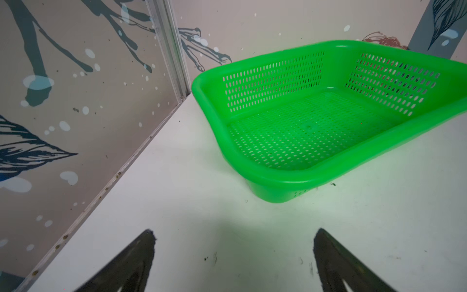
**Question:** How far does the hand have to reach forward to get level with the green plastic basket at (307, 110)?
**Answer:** The approach depth from the fingertips to the green plastic basket is about 27.9 cm.

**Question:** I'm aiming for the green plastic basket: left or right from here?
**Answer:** Relative to my fingers, the green plastic basket is on my right.

